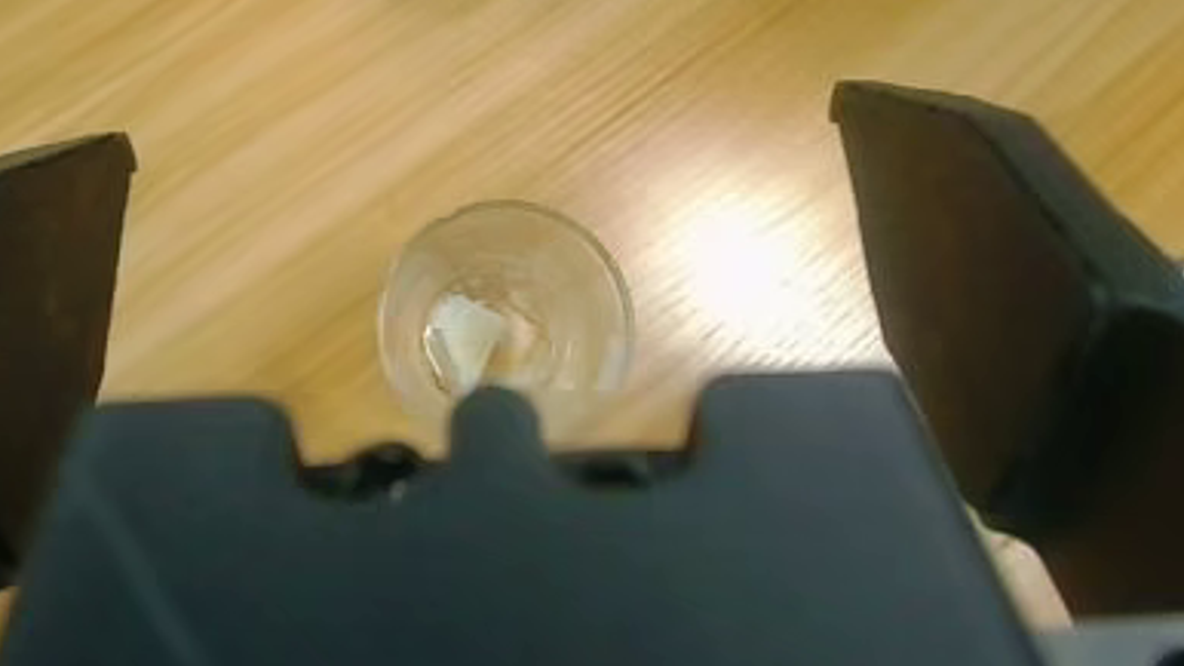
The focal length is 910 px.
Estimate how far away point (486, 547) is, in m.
0.052
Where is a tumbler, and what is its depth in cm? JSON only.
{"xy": [507, 305], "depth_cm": 33.8}
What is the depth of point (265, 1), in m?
0.354
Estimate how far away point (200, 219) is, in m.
0.335
